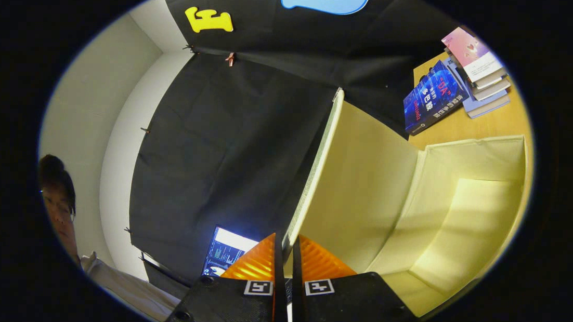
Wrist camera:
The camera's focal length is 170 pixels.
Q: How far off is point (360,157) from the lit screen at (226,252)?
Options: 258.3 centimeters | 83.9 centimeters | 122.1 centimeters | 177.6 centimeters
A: 83.9 centimeters
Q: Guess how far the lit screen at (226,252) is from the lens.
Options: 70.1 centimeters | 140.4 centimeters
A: 70.1 centimeters
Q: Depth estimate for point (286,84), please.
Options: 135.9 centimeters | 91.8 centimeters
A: 91.8 centimeters
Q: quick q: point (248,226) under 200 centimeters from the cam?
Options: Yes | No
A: Yes
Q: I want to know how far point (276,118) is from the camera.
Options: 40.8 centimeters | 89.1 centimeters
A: 89.1 centimeters
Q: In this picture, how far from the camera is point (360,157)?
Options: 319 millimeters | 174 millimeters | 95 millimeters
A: 174 millimeters
